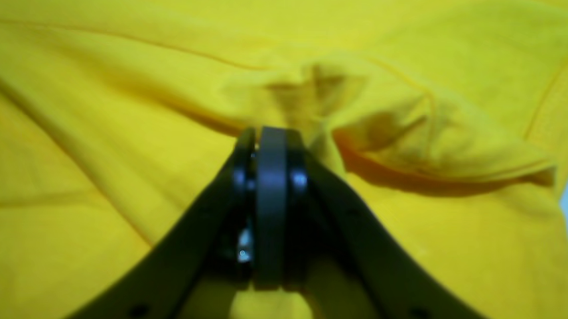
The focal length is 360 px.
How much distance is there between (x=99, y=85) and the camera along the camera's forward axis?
14.9 centimetres

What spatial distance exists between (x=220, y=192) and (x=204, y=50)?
3.43 inches

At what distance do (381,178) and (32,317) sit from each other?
5.44 inches

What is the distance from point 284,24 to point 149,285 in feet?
0.431

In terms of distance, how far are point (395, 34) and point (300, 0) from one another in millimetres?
45

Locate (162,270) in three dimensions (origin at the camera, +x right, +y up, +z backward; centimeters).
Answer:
(-2.2, -2.0, -6.5)

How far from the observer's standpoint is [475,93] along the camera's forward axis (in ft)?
0.525

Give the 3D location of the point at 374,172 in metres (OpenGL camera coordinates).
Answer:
(0.036, -0.006, -0.146)

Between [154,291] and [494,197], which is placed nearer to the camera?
[154,291]

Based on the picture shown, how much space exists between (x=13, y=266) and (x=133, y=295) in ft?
0.331

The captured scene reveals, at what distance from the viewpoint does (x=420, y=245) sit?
0.140 metres

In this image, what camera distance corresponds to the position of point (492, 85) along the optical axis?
16.1cm

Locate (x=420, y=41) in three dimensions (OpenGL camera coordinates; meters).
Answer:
(0.060, 0.052, -0.165)

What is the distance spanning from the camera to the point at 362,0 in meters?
0.169

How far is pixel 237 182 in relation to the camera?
0.091 m

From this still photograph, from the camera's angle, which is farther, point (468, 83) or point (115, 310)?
point (468, 83)

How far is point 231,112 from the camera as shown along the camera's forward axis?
14.4 centimetres

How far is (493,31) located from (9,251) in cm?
21.8

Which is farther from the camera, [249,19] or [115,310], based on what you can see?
[249,19]

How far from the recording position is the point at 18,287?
125 millimetres

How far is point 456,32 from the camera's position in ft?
0.551
